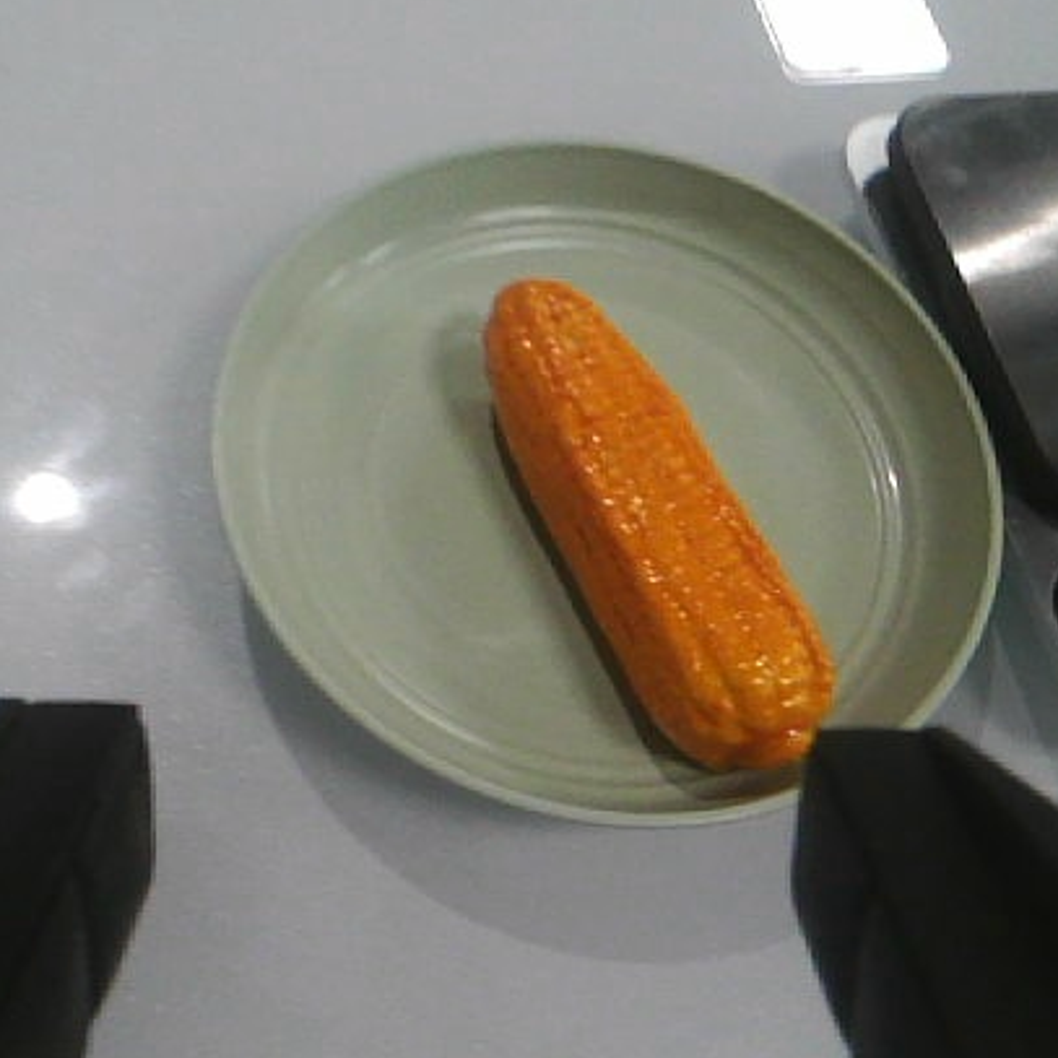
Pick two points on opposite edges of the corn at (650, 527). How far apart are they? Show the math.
Physical size ≈ 13.2 cm
Endpoints: (522, 281), (777, 772)
Apparent size = sqrt((777 - 522)^2 + (772 - 281)^2) = 553 px
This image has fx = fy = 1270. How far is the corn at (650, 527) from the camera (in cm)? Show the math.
Distance = focal length * physical size / apparent size = 1270 * 13.2 / 553 = 30.3 cm
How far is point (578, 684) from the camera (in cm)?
30.3
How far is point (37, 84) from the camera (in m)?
0.384
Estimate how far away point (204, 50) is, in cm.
40.0
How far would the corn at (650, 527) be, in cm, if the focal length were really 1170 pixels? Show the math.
Distance = focal length * physical size / apparent size = 1170 * 13.2 / 553 = 27.9 cm
